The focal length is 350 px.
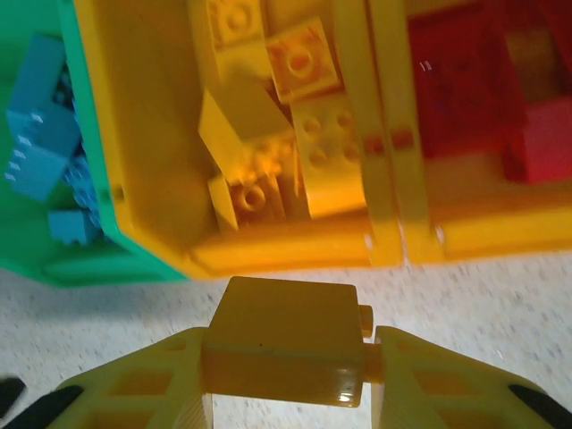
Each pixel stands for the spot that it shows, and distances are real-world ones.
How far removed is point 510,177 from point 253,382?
0.492 feet

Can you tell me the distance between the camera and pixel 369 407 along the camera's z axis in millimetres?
217

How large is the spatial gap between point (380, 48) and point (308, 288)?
0.260 feet

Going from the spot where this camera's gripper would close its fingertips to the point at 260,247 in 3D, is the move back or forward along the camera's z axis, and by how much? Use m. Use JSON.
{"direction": "forward", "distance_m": 0.083}

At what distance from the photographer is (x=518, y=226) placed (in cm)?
13.8

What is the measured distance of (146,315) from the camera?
0.872ft

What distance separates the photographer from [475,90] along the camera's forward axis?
13.4cm

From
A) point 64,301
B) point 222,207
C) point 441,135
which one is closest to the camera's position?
point 441,135

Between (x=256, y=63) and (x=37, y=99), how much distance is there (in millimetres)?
133

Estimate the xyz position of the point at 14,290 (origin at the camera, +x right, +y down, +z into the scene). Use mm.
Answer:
(-247, 65, 314)

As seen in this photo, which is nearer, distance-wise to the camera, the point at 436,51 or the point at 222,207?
the point at 436,51

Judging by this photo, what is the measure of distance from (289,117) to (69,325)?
0.26 m

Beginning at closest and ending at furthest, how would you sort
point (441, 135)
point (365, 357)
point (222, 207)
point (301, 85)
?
point (365, 357) → point (441, 135) → point (301, 85) → point (222, 207)

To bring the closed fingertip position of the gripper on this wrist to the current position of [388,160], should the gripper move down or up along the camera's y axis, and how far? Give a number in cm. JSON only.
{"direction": "up", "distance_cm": 5.4}

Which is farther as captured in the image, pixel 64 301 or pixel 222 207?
pixel 64 301

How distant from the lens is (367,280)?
0.21 meters

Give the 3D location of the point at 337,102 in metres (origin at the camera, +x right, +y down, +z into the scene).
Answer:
(0.024, -0.056, 0.170)

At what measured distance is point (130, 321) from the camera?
0.892 ft

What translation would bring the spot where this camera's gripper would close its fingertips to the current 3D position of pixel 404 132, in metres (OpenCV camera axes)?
(0.037, -0.062, 0.020)

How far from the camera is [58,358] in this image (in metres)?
0.31

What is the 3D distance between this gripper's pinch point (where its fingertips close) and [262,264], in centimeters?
9.5

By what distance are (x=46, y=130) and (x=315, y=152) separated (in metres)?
0.14

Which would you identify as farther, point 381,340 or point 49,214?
point 49,214

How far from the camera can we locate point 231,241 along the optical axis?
0.610ft

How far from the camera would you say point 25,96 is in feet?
0.67

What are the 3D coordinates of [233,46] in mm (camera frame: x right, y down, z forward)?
(-31, -98, 199)

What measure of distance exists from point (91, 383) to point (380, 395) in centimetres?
5.9
